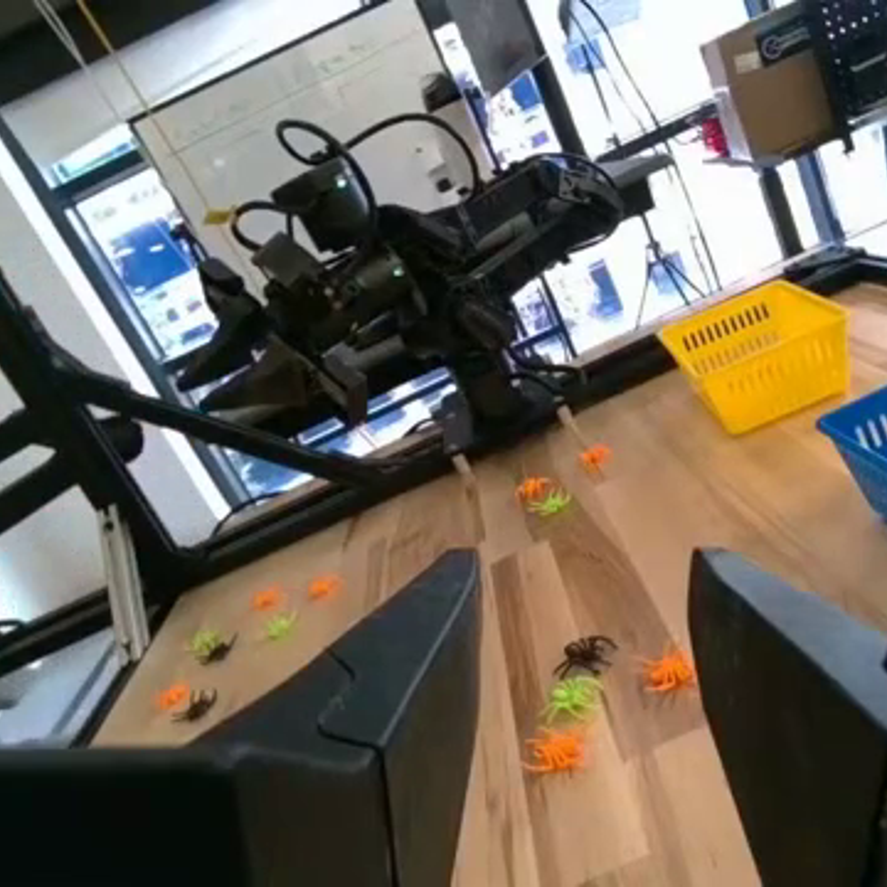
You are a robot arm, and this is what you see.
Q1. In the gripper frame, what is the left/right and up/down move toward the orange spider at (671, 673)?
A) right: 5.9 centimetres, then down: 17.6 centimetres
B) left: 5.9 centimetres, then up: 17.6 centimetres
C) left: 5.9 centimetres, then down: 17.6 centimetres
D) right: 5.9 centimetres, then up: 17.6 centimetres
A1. A) right: 5.9 centimetres, then down: 17.6 centimetres

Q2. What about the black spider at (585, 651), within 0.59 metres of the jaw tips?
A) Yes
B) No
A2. A) Yes

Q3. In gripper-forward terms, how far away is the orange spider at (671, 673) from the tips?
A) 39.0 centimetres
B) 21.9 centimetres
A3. B) 21.9 centimetres

